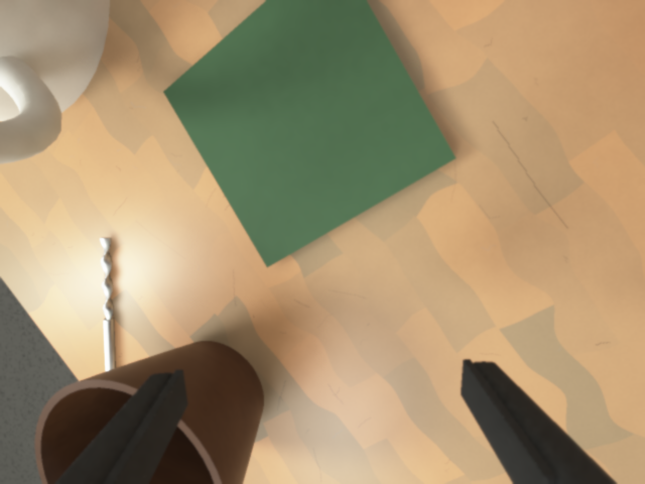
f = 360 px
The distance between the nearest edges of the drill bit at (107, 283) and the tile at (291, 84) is 5.4cm.
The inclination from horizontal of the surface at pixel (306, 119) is 0°.
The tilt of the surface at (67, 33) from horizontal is 90°.
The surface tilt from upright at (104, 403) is 13°.
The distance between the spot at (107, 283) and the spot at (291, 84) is 10.6cm.
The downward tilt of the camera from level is 71°.
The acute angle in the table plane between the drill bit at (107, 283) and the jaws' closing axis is 83°.
